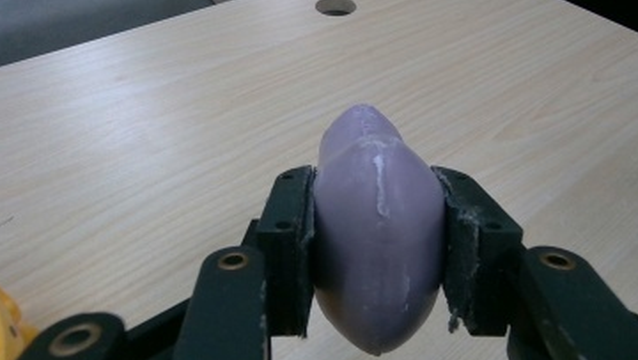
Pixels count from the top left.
the spot at pixel <68, 204> camera range (mm) ... 279
the spot at pixel <511, 149> camera range (mm) ... 311
the spot at pixel <601, 252> camera range (mm) ... 249
the spot at pixel <59, 281> camera range (mm) ... 242
the spot at pixel <155, 208> camera range (mm) ... 275
the spot at pixel <117, 148> camera range (mm) ... 314
the spot at pixel <169, 242> distance from viewpoint (mm) ... 258
